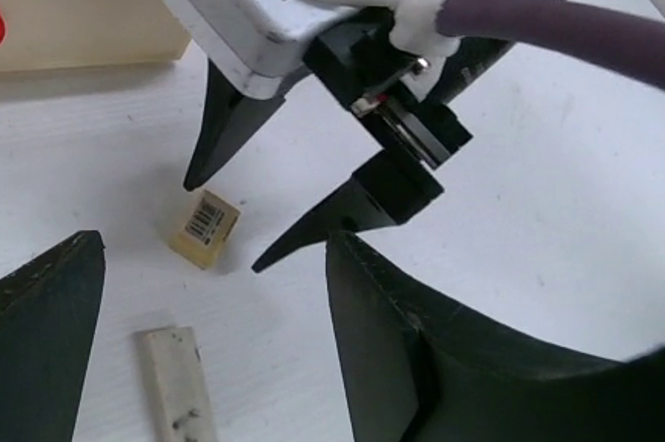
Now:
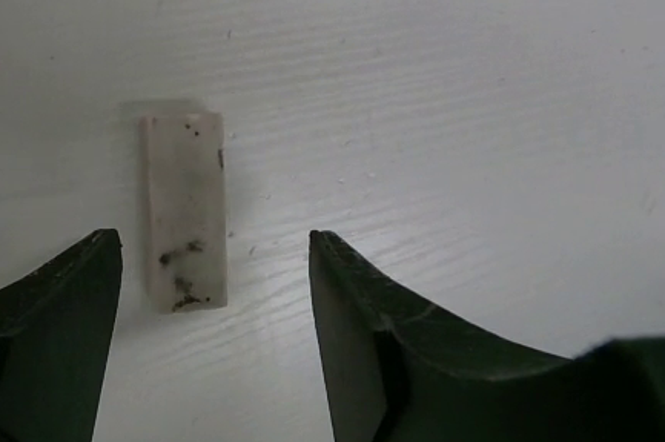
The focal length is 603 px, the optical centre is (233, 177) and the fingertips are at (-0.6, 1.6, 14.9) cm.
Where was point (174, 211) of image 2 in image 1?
[175, 390]
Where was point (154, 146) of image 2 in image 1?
[156, 351]
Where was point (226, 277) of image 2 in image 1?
[218, 435]
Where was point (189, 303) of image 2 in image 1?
out of view
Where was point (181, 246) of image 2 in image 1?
[185, 414]
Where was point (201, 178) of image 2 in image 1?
[188, 368]
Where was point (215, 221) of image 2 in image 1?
[202, 396]
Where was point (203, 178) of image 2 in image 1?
[189, 368]
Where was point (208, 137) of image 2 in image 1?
[187, 341]
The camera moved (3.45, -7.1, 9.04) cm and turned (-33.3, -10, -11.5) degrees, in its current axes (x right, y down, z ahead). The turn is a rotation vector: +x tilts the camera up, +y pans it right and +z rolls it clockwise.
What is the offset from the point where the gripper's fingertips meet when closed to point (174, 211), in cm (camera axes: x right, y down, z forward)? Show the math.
Same point in image 1: (175, 390)
Lens distortion: small
With the camera's turn undone = (175, 390) rotated by (33.3, 10, 11.5) degrees = (278, 25)
Parallax in y = 25 - 211 = -186 px
Pixels from centre = 25 - 177 = -152 px
Depth = (focal length * move down - pixels from centre * move ahead) / parallax = (603 * (-7.1) - (-152) * 9.04) / (-186) = (-4281.3 - (-1374.08)) / (-186) = -2907.22 / (-186) = 15.6 cm
Right of the camera = (x - centre x) * depth / focal length = (174 - 233) * 15.6 / 603 = -1.5 cm
Down from the camera = (y - centre y) * depth / focal length = (211 - 177) * 15.6 / 603 = 0.9 cm
Offset = (right, down, depth) - fingertips = (-1.5, 0.9, 15.6) - (-0.6, 1.6, 14.9) = (-0.9, -0.7, 0.7) cm
Would the fingertips close on that exact spot? maybe
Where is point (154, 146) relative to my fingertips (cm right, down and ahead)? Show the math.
Same point in image 1: (156, 351)
Lens distortion: small
With the camera's turn undone = (156, 351) rotated by (33.3, 10, 11.5) degrees = (267, -16)
Parallax in y = -16 - 146 = -162 px
Pixels from centre = -16 - 177 = -193 px
Depth = (focal length * move down - pixels from centre * move ahead) / parallax = (603 * (-7.1) - (-193) * 9.04) / (-162) = (-4281.3 - (-1744.72)) / (-162) = -2536.58 / (-162) = 15.7 cm
Right of the camera = (x - centre x) * depth / focal length = (154 - 233) * 15.7 / 603 = -2.1 cm
Down from the camera = (y - centre y) * depth / focal length = (146 - 177) * 15.7 / 603 = -0.8 cm
Offset = (right, down, depth) - fingertips = (-2.1, -0.8, 15.7) - (-0.6, 1.6, 14.9) = (-1.5, -2.4, 0.8) cm
Would the fingertips close on that exact spot? no
